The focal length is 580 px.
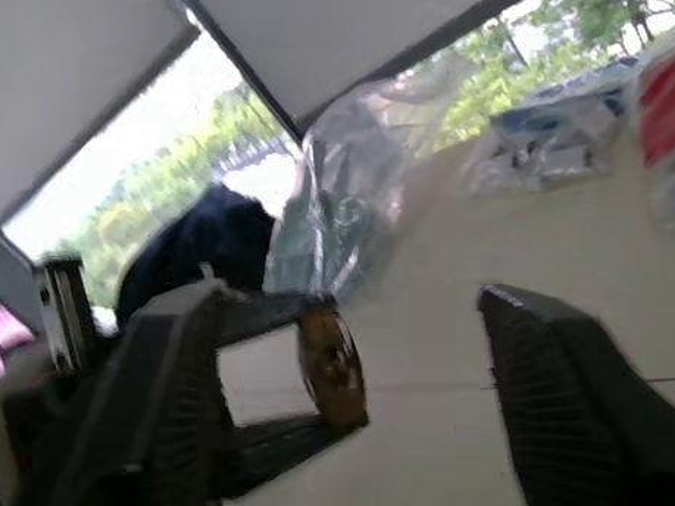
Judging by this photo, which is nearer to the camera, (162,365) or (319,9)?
(162,365)

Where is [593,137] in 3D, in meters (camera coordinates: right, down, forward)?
(0.184, -0.083, 0.428)

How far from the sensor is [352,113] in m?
0.589

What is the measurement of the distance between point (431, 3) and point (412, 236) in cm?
36.5

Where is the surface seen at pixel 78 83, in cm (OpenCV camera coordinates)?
(-46.4, -30.5, 102.1)

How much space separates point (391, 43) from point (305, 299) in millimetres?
723

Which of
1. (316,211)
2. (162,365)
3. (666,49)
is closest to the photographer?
(162,365)

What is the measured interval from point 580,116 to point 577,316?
409 mm

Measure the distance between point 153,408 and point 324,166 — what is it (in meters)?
0.519

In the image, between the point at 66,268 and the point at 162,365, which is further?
the point at 66,268

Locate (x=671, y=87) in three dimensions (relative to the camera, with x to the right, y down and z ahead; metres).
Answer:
(0.197, -0.098, 0.352)

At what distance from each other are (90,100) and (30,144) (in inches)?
7.39

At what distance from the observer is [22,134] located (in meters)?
1.105

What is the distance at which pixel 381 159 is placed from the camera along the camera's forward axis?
58.0 cm

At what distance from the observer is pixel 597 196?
40.3 cm

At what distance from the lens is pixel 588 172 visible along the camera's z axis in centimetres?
42.3

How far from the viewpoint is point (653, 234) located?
0.340 meters

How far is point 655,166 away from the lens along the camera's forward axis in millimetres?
327

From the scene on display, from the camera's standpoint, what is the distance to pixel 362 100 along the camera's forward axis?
0.603m

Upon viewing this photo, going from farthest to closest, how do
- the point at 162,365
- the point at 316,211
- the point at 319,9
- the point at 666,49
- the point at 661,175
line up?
the point at 319,9 → the point at 316,211 → the point at 666,49 → the point at 661,175 → the point at 162,365

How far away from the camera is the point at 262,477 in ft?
0.500

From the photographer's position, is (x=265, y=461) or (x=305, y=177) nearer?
(x=265, y=461)

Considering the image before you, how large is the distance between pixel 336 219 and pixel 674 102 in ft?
0.928
